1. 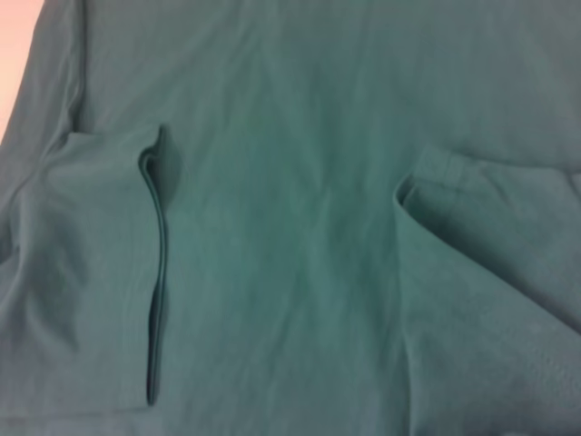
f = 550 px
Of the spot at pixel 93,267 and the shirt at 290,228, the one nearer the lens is the shirt at 290,228.
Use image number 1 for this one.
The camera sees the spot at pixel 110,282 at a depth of 12.6 inches.
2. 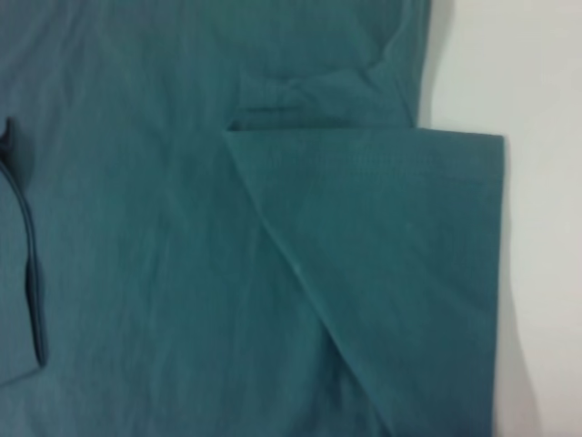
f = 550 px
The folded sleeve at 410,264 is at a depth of 9.3 inches.
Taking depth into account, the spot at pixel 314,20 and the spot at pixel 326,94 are 2.0 inches apart.
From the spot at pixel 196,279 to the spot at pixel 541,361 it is 6.2 inches.
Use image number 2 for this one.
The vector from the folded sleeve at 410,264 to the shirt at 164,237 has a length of 5.2 inches.
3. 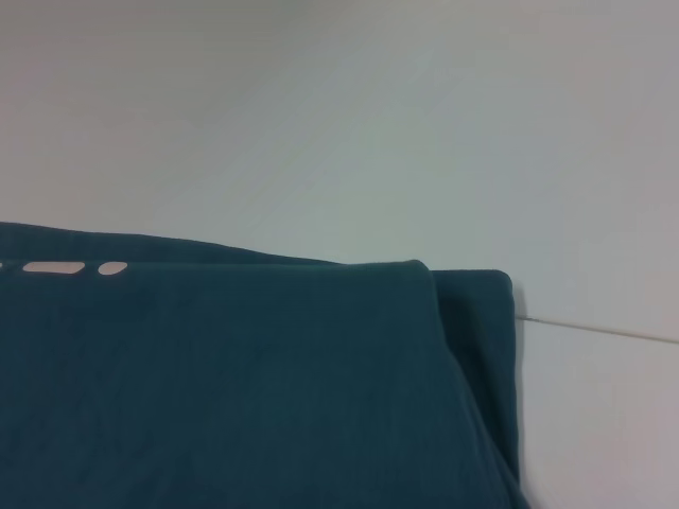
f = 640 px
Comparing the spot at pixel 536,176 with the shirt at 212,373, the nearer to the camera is the shirt at 212,373.
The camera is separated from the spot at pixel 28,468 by 10.2 inches.
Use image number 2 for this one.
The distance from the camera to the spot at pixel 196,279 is 10.8 inches.
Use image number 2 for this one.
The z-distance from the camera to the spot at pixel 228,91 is 12.2 inches.
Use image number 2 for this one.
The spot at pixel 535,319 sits 8.4 inches from the camera.
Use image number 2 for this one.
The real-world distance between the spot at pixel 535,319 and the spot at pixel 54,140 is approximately 11.5 inches.
